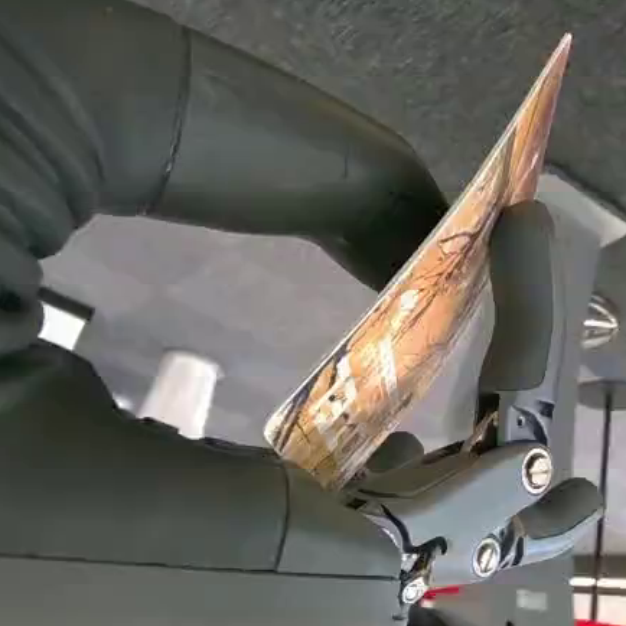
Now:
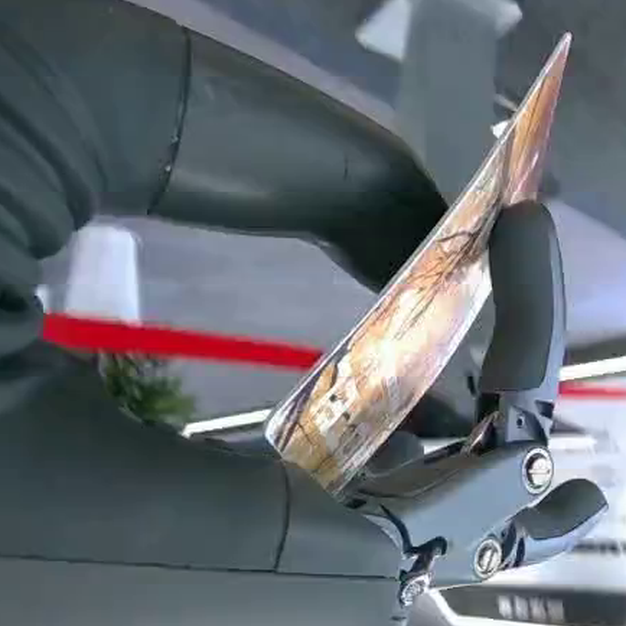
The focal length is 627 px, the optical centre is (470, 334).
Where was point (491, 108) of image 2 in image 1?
[586, 311]
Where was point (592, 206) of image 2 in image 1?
out of view
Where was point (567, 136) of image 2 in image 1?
out of view
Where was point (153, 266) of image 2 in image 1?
[228, 397]
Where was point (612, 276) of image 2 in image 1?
out of view
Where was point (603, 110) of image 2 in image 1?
out of view
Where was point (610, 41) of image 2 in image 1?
out of view
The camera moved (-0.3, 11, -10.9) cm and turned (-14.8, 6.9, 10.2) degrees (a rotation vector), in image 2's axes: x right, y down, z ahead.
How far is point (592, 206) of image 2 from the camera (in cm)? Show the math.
In image 1: out of view, so can't triangulate
Depth ≈ 273.4 cm
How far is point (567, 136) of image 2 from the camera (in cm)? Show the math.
In image 1: out of view, so can't triangulate
Depth ≈ 211.5 cm
